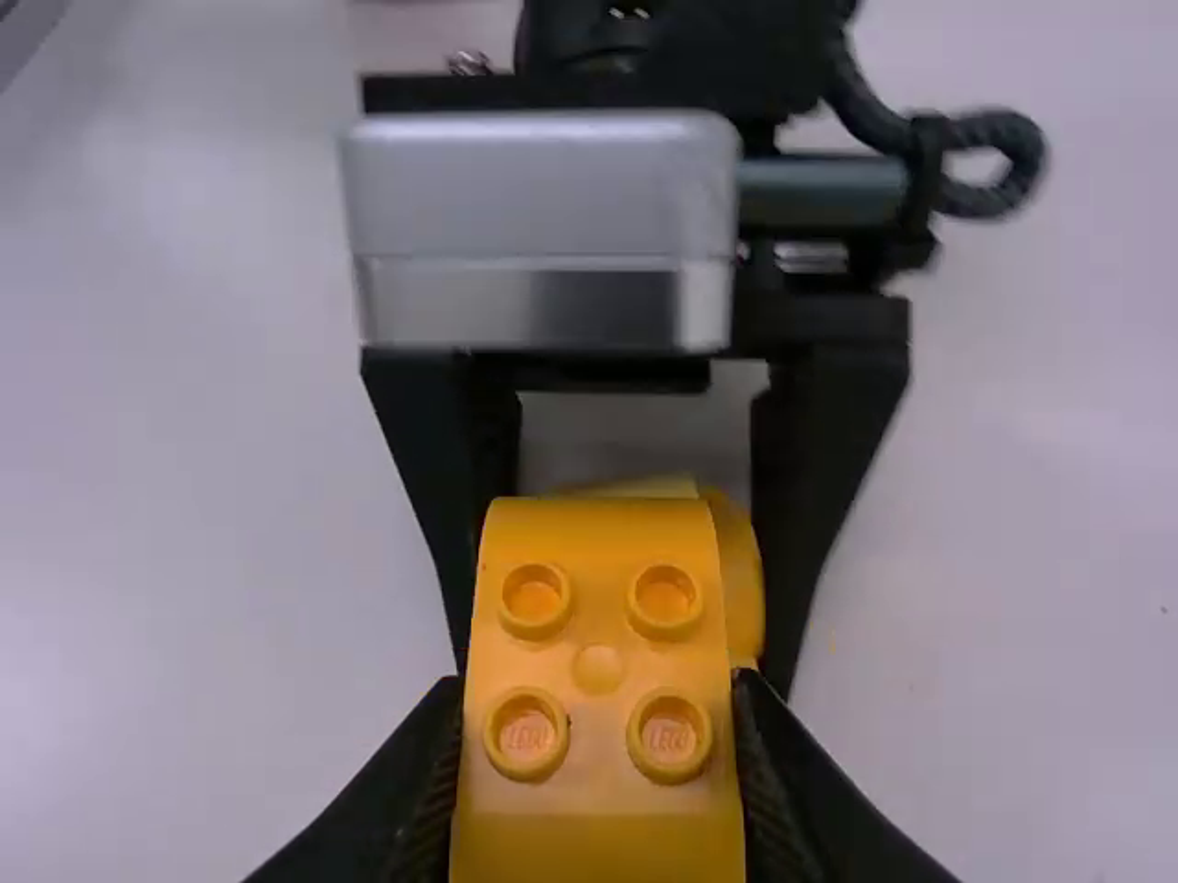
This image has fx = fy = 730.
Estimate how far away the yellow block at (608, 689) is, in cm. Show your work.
Real size: about 3.1 cm
Edges: (466, 689), (727, 689)
Size in the image = 727 - 466 = 261 px
Depth = focal length * real size / size in the image = 730 * 3.1 / 261 = 8.7 cm
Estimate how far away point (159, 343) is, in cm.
23.0
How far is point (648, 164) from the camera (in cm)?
7.7
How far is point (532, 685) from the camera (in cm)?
8.7
